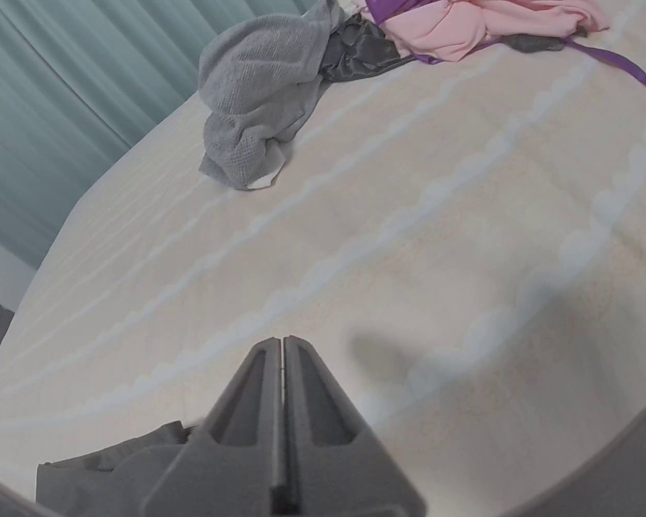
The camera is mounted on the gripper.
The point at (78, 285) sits 352 mm from the camera.
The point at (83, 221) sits 621 mm from the camera.
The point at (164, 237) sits 283 mm from the camera.
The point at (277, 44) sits 240 mm from the camera.
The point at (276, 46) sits 240 mm from the camera.
